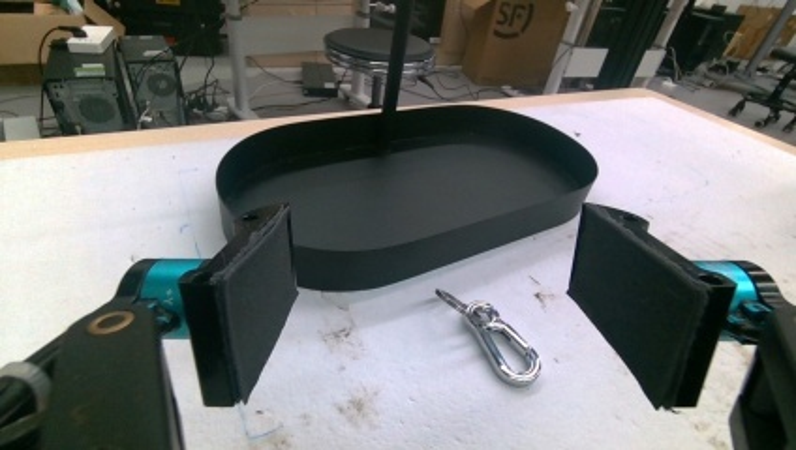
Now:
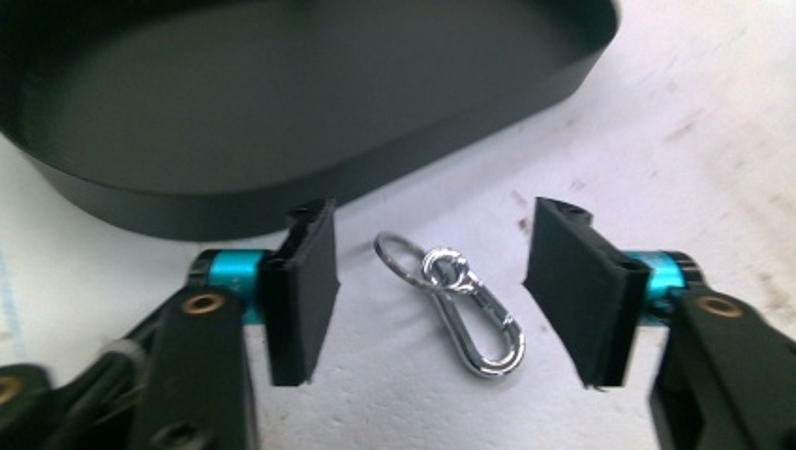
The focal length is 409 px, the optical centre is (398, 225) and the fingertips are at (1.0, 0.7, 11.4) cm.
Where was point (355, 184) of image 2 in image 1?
[418, 262]
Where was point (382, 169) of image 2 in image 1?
[436, 255]
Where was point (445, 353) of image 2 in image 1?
[484, 368]
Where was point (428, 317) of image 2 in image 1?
[472, 345]
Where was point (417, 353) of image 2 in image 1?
[465, 366]
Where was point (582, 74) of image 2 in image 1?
[573, 202]
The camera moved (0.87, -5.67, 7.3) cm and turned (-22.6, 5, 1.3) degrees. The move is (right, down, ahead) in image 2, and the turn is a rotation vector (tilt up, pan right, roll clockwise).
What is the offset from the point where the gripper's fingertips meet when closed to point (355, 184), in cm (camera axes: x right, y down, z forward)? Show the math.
Same point in image 1: (418, 262)
Lens distortion: small
Corrected for the turn = (418, 262) rotated by (22.6, -5, -1.3) degrees = (381, 96)
Shift in y = 96 - 184 = -88 px
Pixels from centre = 96 - 225 = -129 px
Depth = (focal length × move down - pixels from centre × move ahead) / shift = (409 × (-5.67) - (-129) × 7.3) / (-88) = (-2319.03 - (-941.7)) / (-88) = -1377.33 / (-88) = 15.7 cm
Right of the camera = (x - centre x) × depth / focal length = (355 - 398) × 15.7 / 409 = -1.7 cm
Down from the camera = (y - centre y) × depth / focal length = (184 - 225) × 15.7 / 409 = -1.6 cm
From the fingertips = (right, down, depth) - fingertips = (-1.7, -1.6, 15.7) - (1.0, 0.7, 11.4) = (-2.7, -2.3, 4.3) cm
Between the fingers? no
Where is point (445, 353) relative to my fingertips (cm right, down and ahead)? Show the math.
Same point in image 1: (484, 368)
Lens distortion: small
Corrected for the turn = (484, 368) rotated by (22.6, -5, -1.3) degrees = (445, 199)
Shift in y = 199 - 353 = -154 px
Pixels from centre = 199 - 225 = -26 px
Depth = (focal length × move down - pixels from centre × move ahead) / shift = (409 × (-5.67) - (-26) × 7.3) / (-154) = (-2319.03 - (-189.8)) / (-154) = -2129.23 / (-154) = 13.8 cm
Right of the camera = (x - centre x) × depth / focal length = (445 - 398) × 13.8 / 409 = 1.6 cm
Down from the camera = (y - centre y) × depth / focal length = (353 - 225) × 13.8 / 409 = 4.3 cm
From the fingertips = (right, down, depth) - fingertips = (1.6, 4.3, 13.8) - (1.0, 0.7, 11.4) = (0.6, 3.6, 2.4) cm
Between the fingers? no
